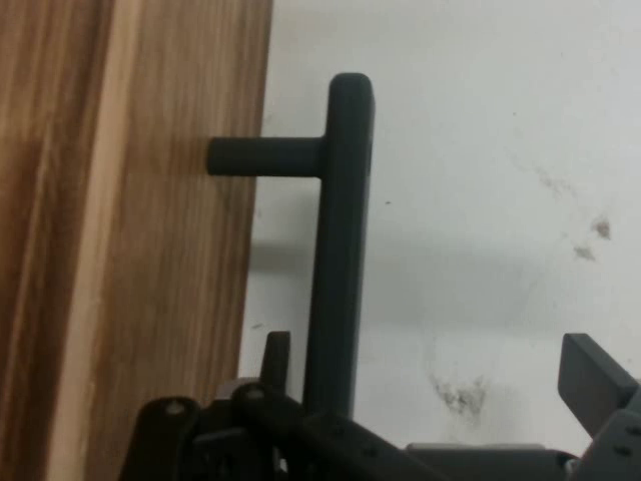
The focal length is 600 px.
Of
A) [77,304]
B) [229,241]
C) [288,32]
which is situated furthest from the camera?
[288,32]

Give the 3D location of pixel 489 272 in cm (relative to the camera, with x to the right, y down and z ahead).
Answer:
(6.9, 1.3, 25.0)

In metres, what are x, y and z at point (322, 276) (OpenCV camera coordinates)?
(0.000, 0.011, 0.190)

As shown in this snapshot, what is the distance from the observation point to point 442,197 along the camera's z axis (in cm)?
26.0

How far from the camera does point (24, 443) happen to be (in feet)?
0.44

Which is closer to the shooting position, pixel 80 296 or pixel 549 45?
pixel 80 296

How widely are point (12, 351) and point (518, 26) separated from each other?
233 millimetres

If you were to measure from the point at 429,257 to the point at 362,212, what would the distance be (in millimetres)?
72

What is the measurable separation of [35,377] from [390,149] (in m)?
0.18

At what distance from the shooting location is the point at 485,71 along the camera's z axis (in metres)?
0.27

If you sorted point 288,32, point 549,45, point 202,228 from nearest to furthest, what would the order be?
point 202,228, point 549,45, point 288,32

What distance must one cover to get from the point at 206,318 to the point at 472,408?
11.1cm

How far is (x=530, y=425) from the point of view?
23.7 cm

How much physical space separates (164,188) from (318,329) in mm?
63

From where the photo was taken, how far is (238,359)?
0.859 ft

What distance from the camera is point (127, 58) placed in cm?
15.5

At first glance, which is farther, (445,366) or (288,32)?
(288,32)

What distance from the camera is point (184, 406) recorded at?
12.1cm

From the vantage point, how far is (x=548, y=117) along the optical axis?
25.6 cm

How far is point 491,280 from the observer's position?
0.25m

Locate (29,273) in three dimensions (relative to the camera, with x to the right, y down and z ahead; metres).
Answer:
(-0.066, 0.007, 0.138)

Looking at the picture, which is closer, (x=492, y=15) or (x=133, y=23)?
(x=133, y=23)

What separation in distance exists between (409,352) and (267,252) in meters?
0.08
